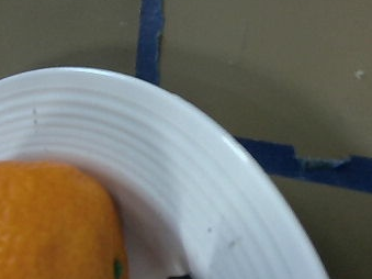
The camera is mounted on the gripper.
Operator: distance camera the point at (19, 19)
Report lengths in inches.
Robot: 7.9 inches.
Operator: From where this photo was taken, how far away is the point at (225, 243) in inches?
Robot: 5.4 inches.
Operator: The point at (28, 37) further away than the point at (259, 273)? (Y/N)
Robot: Y.
